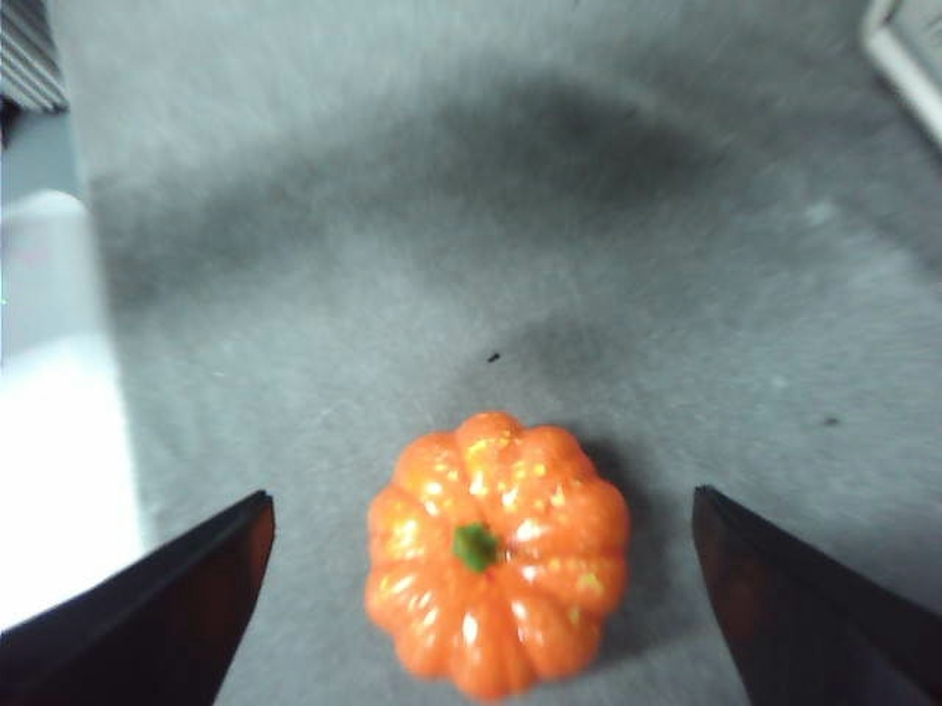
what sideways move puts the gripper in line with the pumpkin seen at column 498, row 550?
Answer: 3 mm right
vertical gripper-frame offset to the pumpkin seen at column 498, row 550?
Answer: 48 mm down
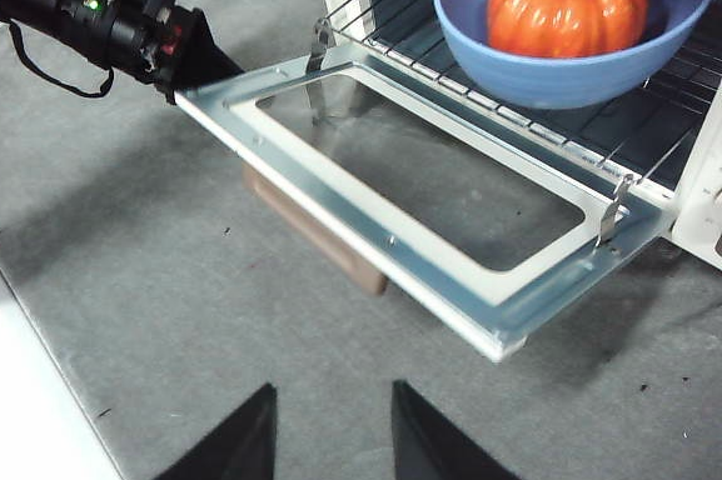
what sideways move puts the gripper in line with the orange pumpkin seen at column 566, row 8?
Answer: 118 mm right
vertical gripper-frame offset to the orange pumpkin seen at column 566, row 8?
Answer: 90 mm up
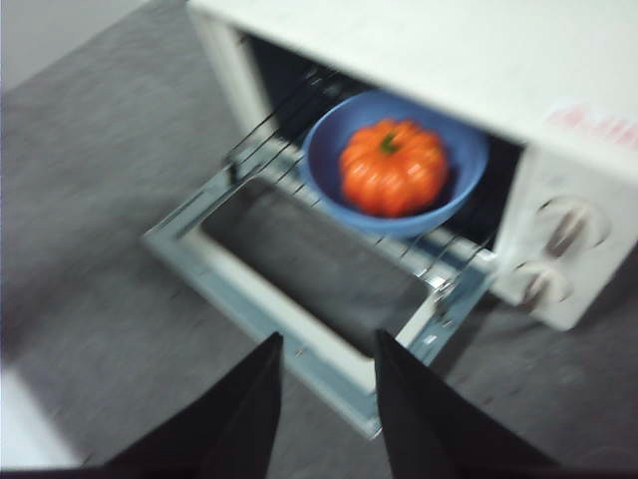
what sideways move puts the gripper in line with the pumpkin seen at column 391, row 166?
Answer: 47 mm right
